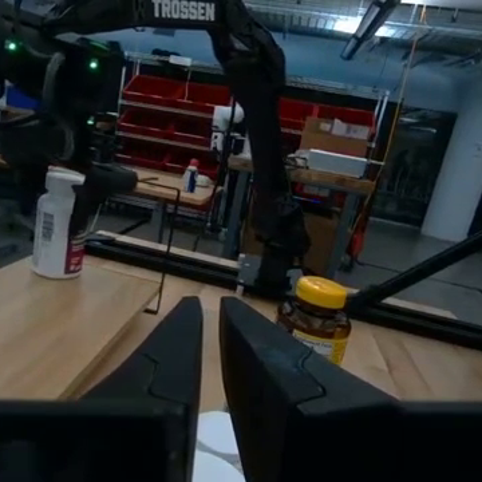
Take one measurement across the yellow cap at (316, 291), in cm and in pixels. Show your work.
True size: about 4.7 cm
Edge pixels: (296, 286), (345, 298)
Apparent size = sqrt((345 - 296)^2 + (298 - 286)^2) = 50 px
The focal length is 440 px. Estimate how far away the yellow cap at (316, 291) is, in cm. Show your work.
Distance from the camera = focal length * true size / apparent size = 440 * 4.7 / 50 = 41.4 cm
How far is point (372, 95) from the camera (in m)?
4.230
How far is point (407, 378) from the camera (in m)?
0.564
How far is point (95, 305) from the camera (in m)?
0.505
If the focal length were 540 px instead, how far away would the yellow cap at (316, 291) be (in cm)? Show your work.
Distance from the camera = focal length * true size / apparent size = 540 * 4.7 / 50 = 50.8 cm
